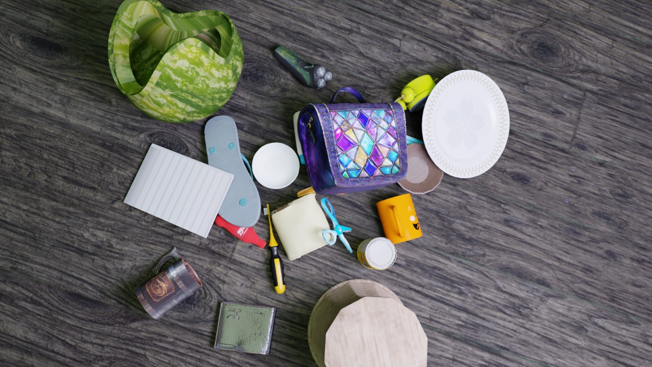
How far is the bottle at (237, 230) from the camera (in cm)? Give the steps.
Opposite edges: (214, 222), (266, 241)
Physical size parallel to the image plane ≈ 11.9 cm
Size in the image = sqrt((266 - 214)^2 + (241 - 222)^2) = 55 px
Focal length ≈ 470 px
Depth = focal length * physical size / size in the image = 470 * 11.9 / 55 = 101.7 cm
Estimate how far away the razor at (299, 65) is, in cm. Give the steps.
Opposite edges: (274, 51), (331, 79)
Physical size parallel to the image plane ≈ 14.5 cm
Size in the image = sqrt((331 - 274)^2 + (79 - 51)^2) = 64 px
Depth = focal length * physical size / size in the image = 470 * 14.5 / 64 = 106.5 cm
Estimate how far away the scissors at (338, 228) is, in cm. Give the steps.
Opposite edges: (322, 198), (352, 252)
Physical size parallel to the image plane ≈ 13.2 cm
Size in the image = sqrt((352 - 322)^2 + (252 - 198)^2) = 62 px
Depth = focal length * physical size / size in the image = 470 * 13.2 / 62 = 100.1 cm
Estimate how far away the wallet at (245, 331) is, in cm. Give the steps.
Opposite edges: (217, 324), (272, 332)
Physical size parallel to the image plane ≈ 11.8 cm
Size in the image = sqrt((272 - 217)^2 + (332 - 324)^2) = 56 px
Depth = focal length * physical size / size in the image = 470 * 11.8 / 56 = 99.0 cm
